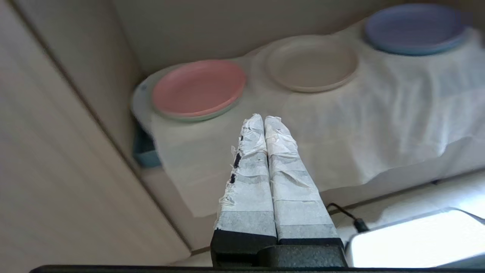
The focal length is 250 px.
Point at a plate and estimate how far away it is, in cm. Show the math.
Position in the image: (312, 65)
Edge pixels: (266, 64), (357, 64)
Apparent size = 357 - 266 = 91 px
Actual size: about 19.9 cm
Distance = focal length * actual size / apparent size = 250 * 19.9 / 91 = 54.7 cm
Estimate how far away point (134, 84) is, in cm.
59.7
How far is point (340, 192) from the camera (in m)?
0.68
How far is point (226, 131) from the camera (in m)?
0.47
